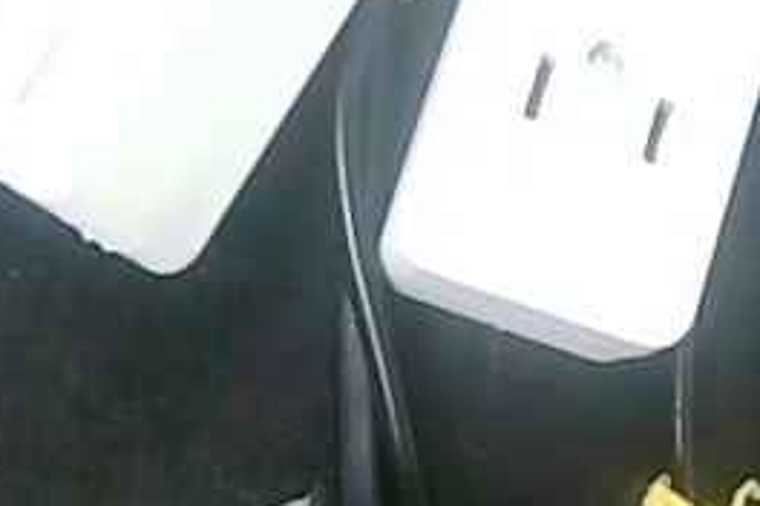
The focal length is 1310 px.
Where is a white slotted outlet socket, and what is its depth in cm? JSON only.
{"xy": [588, 87], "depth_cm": 12.6}
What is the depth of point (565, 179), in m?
0.12
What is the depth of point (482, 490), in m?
0.14
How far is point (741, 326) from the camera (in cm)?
14.8
